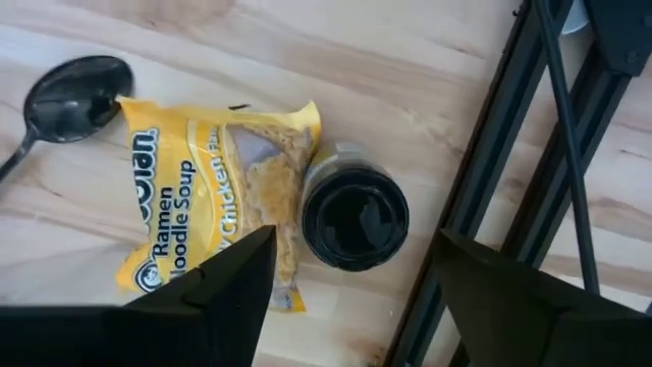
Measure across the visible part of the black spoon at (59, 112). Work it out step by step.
Actual size ≈ 4.2 cm
Edge pixels: (41, 78), (74, 141)
Apparent size = √((74 - 41)² + (141 - 78)²) = 71 px
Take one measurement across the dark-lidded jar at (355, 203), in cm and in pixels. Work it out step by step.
Actual size ≈ 4.4 cm
Edge pixels: (312, 251), (384, 173)
Apparent size = √((384 - 312)² + (251 - 173)²) = 106 px
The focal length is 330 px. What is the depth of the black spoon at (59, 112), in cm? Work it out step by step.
Distance = focal length × actual size / apparent size = 330 × 4.2 / 71 = 19.5 cm
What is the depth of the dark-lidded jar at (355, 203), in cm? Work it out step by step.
Distance = focal length × actual size / apparent size = 330 × 4.4 / 106 = 13.7 cm
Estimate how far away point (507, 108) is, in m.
0.213
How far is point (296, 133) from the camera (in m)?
0.207
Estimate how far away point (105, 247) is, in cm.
24.5
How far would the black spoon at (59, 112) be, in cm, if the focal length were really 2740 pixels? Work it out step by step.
Distance = focal length × actual size / apparent size = 2740 × 4.2 / 71 = 162.1 cm
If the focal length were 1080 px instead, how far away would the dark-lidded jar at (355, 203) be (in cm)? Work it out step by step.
Distance = focal length × actual size / apparent size = 1080 × 4.4 / 106 = 44.8 cm
